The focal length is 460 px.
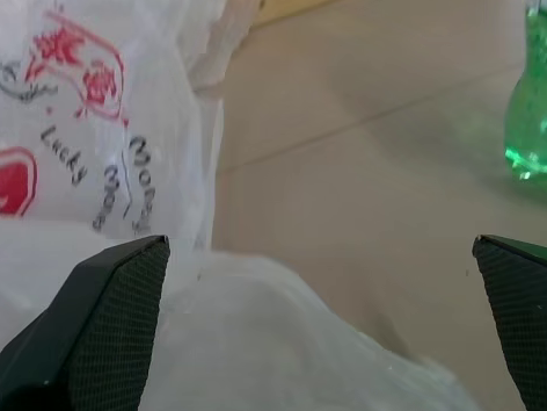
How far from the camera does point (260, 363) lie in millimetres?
146

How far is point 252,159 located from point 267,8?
17.0 cm

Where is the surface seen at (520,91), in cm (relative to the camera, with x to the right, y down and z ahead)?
(9.7, -4.5, 17.7)

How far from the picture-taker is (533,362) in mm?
76

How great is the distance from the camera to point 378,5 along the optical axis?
1.205 ft

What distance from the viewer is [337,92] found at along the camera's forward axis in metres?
0.279

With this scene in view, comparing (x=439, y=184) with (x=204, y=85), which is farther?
(x=204, y=85)

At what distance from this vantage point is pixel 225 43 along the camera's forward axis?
327 millimetres

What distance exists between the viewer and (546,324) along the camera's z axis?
2.87 inches

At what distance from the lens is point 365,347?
0.142 meters

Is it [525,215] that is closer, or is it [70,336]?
[70,336]

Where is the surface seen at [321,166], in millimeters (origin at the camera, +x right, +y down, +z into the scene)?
(24, -19, 228)

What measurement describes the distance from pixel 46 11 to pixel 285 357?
177 mm

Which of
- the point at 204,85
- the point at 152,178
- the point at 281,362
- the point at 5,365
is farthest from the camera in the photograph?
the point at 204,85

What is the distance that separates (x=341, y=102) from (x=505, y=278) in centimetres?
19.6

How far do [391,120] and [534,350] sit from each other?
0.183 meters

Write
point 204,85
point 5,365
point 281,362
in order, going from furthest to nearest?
point 204,85, point 281,362, point 5,365

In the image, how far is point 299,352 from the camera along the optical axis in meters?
0.146

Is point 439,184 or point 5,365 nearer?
point 5,365

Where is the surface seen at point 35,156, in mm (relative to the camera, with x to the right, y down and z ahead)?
(-95, -20, 183)

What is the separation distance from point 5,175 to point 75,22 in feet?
0.253

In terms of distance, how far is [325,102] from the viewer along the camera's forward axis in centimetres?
27.4
